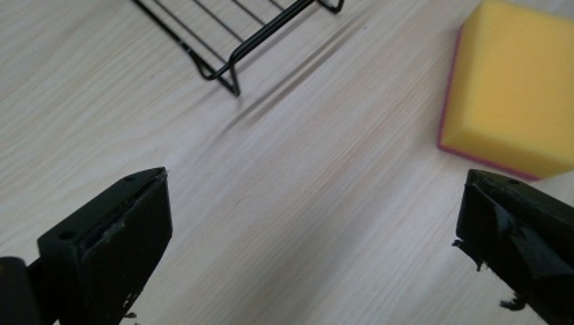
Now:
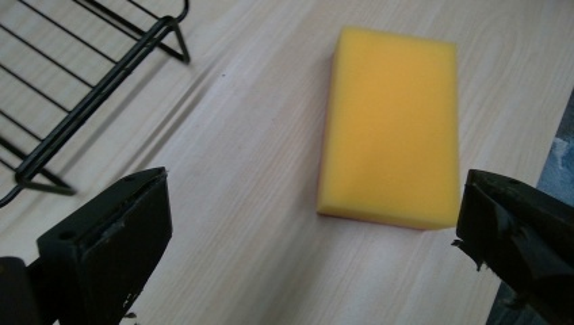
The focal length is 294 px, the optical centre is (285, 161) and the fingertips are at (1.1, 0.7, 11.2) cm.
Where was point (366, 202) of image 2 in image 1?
[498, 133]
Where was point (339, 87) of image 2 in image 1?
[478, 43]
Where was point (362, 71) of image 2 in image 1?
[499, 34]
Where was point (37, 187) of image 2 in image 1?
[221, 80]
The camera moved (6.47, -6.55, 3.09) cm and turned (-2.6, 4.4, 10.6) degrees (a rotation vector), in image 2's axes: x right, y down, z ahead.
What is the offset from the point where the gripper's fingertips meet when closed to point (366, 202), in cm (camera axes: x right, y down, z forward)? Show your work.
Same point in image 1: (498, 133)
Lens distortion: small
With the camera's turn undone = (498, 133) rotated by (2.6, -4.4, -10.6) degrees = (458, 86)
Shift in y = 86 - 202 = -116 px
Pixels from centre = 86 - 161 = -75 px
Depth = (focal length * move down - pixels from centre * move ahead) / shift = (294 * (-6.55) - (-75) * 3.09) / (-116) = (-1925.7 - (-231.75)) / (-116) = -1693.95 / (-116) = 14.6 cm
Right of the camera = (x - centre x) * depth / focal length = (366 - 285) * 14.6 / 294 = 4.0 cm
Down from the camera = (y - centre y) * depth / focal length = (202 - 161) * 14.6 / 294 = 2.0 cm
Offset = (right, down, depth) - fingertips = (4.0, 2.0, 14.6) - (1.1, 0.7, 11.2) = (2.9, 1.3, 3.4) cm
Between the fingers? no
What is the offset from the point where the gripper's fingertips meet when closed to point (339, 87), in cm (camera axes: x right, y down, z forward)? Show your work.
Same point in image 1: (478, 43)
Lens distortion: small
With the camera's turn undone = (478, 43) rotated by (2.6, -4.4, -10.6) degrees = (426, 2)
Shift in x = 426 - 339 = 87 px
Pixels from centre = 426 - 285 = 141 px
Depth = (focal length * move right - pixels from centre * move ahead) / shift = (294 * 6.47 - 141 * 3.09) / 87 = (1902.18 - 435.69) / 87 = 1466.49 / 87 = 16.9 cm
Right of the camera = (x - centre x) * depth / focal length = (339 - 285) * 16.9 / 294 = 3.1 cm
Down from the camera = (y - centre y) * depth / focal length = (87 - 161) * 16.9 / 294 = -4.3 cm
Offset = (right, down, depth) - fingertips = (3.1, -4.3, 16.9) - (1.1, 0.7, 11.2) = (2.0, -5.0, 5.7) cm
Between the fingers? no
